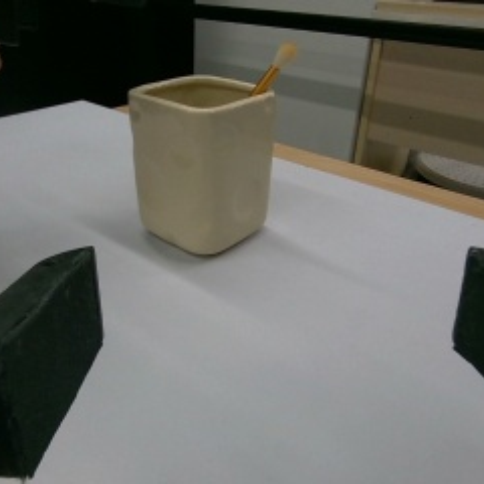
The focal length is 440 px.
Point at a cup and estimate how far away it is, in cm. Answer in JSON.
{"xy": [202, 168], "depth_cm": 27.0}
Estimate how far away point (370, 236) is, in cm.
34.7
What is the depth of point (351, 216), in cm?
37.8
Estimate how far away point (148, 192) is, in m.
0.312
